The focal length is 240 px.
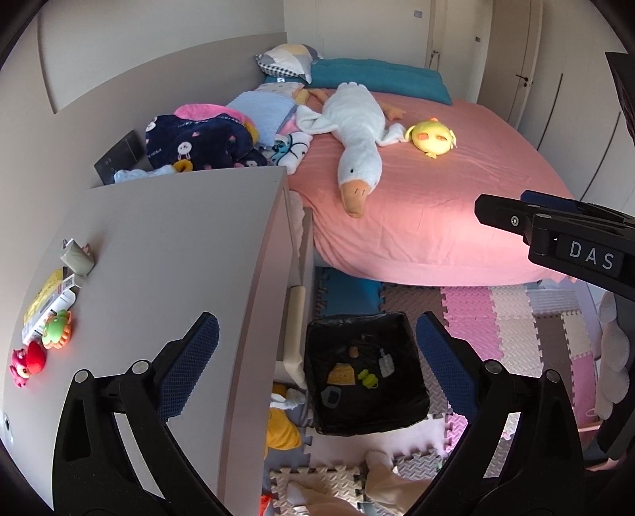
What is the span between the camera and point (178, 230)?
10.48 inches

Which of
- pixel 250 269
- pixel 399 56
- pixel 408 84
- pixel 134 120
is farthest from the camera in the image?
pixel 399 56

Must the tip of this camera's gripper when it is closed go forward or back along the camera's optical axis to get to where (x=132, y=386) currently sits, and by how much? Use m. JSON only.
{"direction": "back", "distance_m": 0.078}

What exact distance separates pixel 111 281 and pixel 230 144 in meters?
0.395

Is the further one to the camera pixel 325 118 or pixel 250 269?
pixel 325 118

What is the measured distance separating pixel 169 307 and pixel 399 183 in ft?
2.449

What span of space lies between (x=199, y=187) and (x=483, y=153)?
4.069 ft

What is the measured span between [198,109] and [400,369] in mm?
1037

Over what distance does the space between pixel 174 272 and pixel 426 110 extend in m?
1.616

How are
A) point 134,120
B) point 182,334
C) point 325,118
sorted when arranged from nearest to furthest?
1. point 182,334
2. point 134,120
3. point 325,118

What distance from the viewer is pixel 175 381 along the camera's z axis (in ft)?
0.217

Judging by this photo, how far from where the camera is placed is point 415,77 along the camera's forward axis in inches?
53.82

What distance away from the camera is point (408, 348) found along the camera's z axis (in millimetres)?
683

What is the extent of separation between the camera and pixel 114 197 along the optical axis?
32.8 cm

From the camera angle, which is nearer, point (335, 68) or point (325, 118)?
point (325, 118)

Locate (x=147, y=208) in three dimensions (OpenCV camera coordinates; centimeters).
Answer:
(-25.5, -6.6, 29.7)

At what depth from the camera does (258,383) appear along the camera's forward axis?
23.9cm

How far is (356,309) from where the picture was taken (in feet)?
3.271

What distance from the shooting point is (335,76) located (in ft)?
4.546

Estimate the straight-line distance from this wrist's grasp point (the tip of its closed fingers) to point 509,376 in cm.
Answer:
9.9

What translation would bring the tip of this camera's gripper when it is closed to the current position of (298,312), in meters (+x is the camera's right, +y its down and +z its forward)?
(-0.044, 0.099, 0.407)

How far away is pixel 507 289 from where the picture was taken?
0.991 m

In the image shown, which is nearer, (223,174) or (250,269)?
(250,269)

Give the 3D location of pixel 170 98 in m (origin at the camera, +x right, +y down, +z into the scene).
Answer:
(-0.498, -0.520, 0.590)

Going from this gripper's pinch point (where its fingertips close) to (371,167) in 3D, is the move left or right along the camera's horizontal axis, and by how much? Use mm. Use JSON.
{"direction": "right", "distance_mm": 156}

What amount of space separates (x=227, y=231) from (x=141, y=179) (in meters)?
0.269

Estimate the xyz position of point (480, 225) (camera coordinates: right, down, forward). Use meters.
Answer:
(0.573, -0.098, 0.727)
